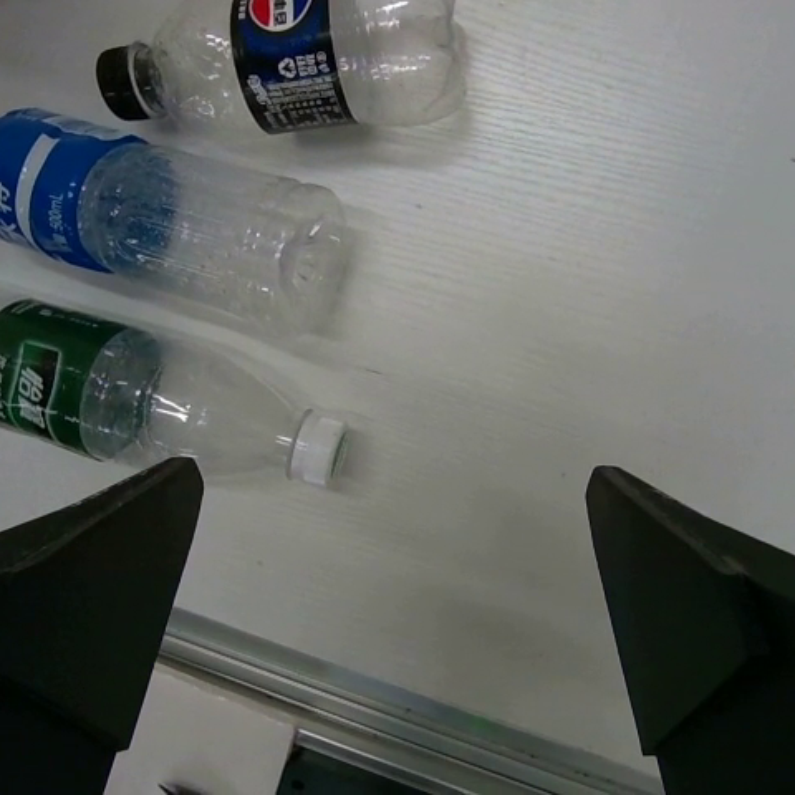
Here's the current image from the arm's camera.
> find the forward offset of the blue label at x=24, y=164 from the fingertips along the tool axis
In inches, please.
6.4 in in the pointing direction.
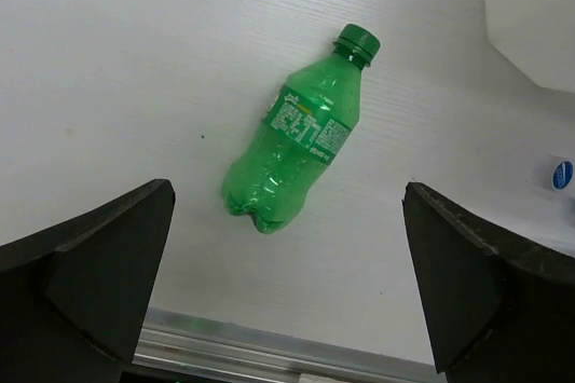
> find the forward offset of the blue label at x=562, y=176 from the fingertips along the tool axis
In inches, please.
5.0 in in the pointing direction.
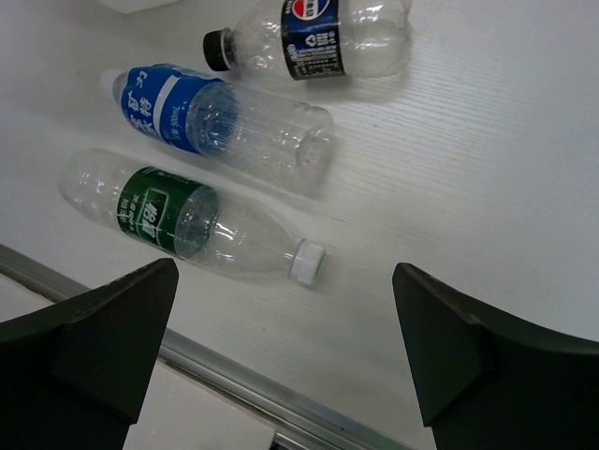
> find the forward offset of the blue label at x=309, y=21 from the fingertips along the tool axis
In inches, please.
7.2 in in the pointing direction.
